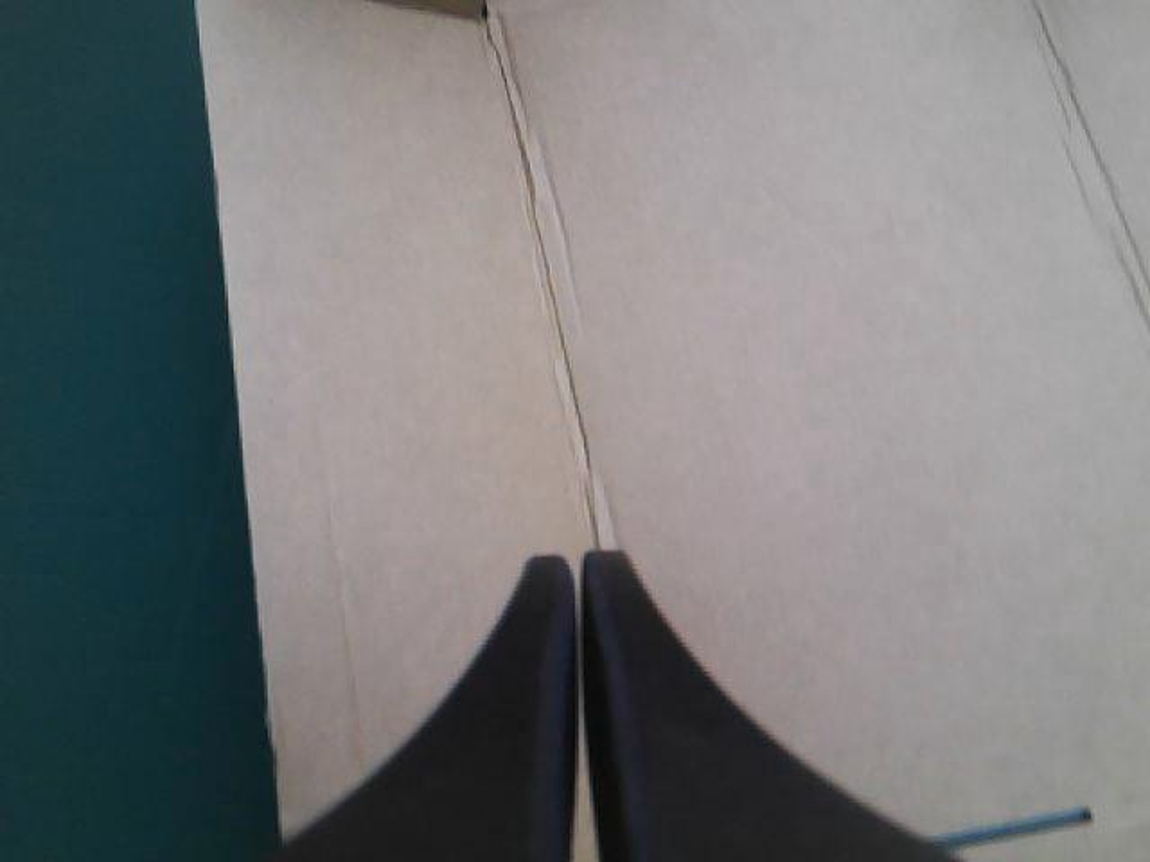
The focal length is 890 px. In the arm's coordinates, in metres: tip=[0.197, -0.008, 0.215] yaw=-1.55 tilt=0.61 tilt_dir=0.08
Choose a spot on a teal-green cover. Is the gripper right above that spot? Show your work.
Teal-green cover: at (133, 731)
Going straight down, the gripper lands at: (599, 612)
Offset right in the image ≈ -0.141 m
Offset up in the image ≈ -0.030 m
Image right, in the arm's axes = (cos(yaw), sin(yaw)) = (cos(-1.55), sin(-1.55)) = (0.021, -1.000)
Image up, in the arm's axes = (-sin(yaw), cos(yaw)) = (1.000, 0.021)
Move = offset right × image right + offset up × image up = -0.141 × (0.021, -1.000) + (-0.030) × (1.000, 0.021) = (-0.033, 0.140) m
Goal = tip + move = (0.197, -0.008) + (-0.033, 0.140) = (0.164, 0.132) m
Length of the move = √((-0.033)² + 0.140²) = 0.144 m
Lined up (within 0.02 m)? 0.144 ≥ 0.02, so no
